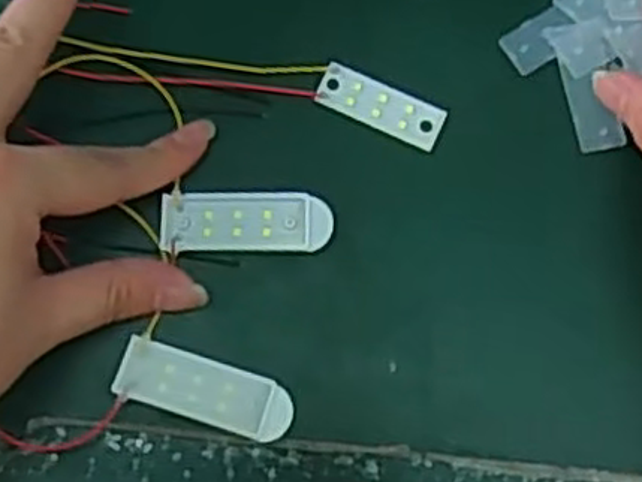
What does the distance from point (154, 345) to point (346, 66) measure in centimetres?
12.1

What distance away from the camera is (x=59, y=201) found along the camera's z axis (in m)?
0.306

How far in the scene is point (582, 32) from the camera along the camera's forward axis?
1.188ft

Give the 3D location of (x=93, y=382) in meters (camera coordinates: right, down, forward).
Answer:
(-0.076, 0.047, 0.337)

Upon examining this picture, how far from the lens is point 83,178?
312 mm

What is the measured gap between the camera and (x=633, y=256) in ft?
1.152

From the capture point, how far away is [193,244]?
0.344m

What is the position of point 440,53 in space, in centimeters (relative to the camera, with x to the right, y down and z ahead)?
(4.4, -6.9, 36.5)

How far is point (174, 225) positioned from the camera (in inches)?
13.60

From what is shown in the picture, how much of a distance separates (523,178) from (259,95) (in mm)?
99

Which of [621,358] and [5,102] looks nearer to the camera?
[5,102]

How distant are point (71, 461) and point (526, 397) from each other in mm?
153

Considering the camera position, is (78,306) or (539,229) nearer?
(78,306)

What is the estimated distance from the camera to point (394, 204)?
0.352 m

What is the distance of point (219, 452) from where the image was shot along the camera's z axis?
0.337m

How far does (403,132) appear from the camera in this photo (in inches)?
14.11

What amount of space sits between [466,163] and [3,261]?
0.533ft

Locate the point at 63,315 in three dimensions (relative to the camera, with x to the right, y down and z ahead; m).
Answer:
(-0.081, 0.023, 0.315)

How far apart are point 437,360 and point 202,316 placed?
8.1 cm

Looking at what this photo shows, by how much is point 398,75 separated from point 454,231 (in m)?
0.061
